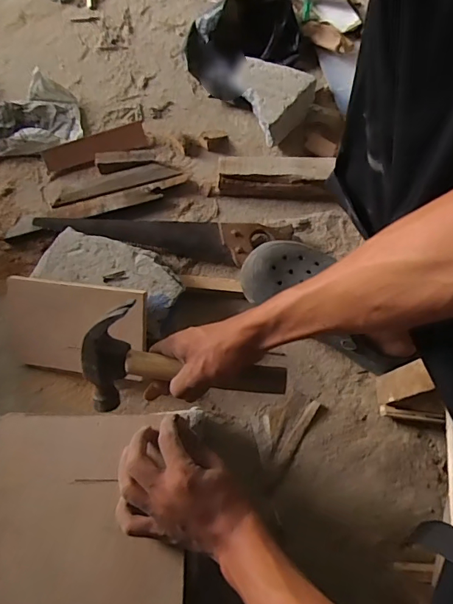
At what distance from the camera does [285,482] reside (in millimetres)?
605

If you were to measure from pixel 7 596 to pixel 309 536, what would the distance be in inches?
13.70

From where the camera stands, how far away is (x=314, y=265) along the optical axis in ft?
2.054

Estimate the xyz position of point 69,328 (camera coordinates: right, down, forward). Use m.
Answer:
(-0.217, 0.036, 0.622)

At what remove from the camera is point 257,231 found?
700mm

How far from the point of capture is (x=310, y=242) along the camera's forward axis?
728 millimetres

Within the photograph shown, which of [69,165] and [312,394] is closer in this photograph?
[312,394]

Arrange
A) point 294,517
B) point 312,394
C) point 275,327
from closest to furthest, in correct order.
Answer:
point 275,327
point 294,517
point 312,394

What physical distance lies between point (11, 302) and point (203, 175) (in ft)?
1.199

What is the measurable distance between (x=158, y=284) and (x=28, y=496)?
30.1 centimetres

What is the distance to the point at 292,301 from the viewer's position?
0.388 metres

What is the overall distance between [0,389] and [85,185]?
0.344 m

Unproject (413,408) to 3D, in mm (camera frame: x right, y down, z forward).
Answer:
(250, 143, 606)

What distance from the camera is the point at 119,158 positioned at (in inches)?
28.97

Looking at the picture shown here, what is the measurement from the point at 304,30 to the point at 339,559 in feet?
2.849

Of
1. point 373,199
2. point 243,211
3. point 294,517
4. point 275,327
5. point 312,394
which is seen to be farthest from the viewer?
point 243,211

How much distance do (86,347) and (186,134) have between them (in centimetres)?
48.6

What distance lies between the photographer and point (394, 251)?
12.72 inches

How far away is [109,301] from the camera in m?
0.602

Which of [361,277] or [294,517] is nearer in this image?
[361,277]

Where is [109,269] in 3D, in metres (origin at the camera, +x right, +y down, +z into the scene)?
(-0.164, -0.046, 0.637)

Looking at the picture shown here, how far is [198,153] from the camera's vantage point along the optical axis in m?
0.786

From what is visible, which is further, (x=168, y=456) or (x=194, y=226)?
(x=194, y=226)
